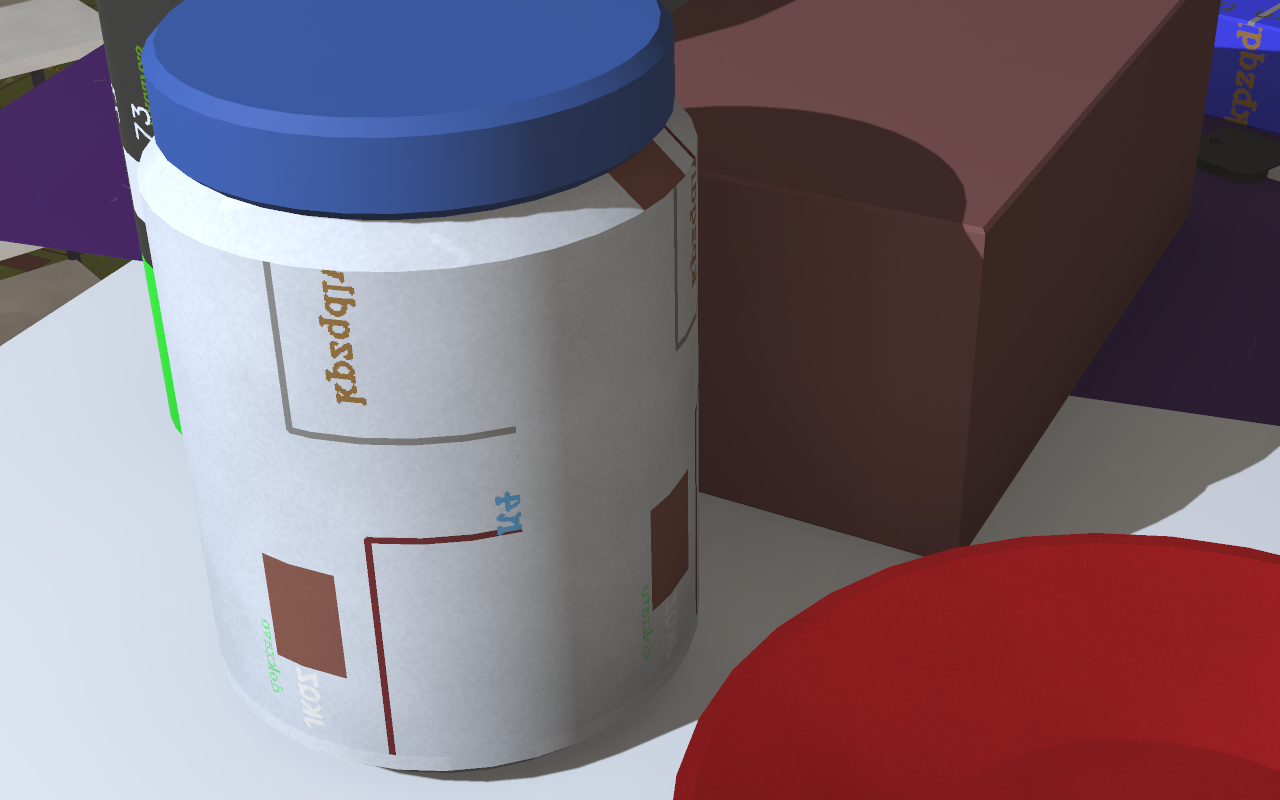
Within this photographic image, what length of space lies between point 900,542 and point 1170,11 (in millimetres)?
138

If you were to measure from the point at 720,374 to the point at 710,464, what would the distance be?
0.021 m

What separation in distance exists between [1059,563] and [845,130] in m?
0.091

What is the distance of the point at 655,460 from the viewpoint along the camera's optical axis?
0.288m

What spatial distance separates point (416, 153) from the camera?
0.803ft

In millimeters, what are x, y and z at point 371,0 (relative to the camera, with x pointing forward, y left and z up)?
(283, 41, 61)

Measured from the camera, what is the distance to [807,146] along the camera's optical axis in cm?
34.4

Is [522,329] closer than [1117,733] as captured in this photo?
Yes

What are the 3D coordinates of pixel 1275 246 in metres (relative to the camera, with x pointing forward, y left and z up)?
(0.460, -0.158, 0.038)

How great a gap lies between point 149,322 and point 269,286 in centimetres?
19.4

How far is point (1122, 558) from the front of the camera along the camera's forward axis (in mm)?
317

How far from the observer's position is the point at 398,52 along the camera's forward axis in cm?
26.4

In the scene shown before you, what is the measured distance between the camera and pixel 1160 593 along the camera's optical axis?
314 mm

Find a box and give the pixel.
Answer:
(921,237)

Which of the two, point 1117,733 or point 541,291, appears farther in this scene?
point 1117,733

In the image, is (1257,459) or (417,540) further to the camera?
(1257,459)

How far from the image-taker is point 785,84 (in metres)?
0.370

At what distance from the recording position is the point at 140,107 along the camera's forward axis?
13.80 inches
